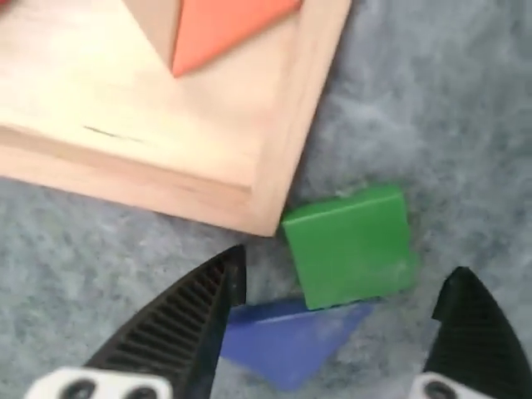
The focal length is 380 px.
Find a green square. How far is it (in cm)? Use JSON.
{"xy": [352, 253], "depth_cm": 11.6}
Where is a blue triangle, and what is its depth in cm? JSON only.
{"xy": [281, 341], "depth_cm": 13.3}
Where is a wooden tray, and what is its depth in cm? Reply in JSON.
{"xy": [202, 145], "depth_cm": 10.6}
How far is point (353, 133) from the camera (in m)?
0.11
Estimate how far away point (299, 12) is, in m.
0.09
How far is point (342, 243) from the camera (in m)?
0.11
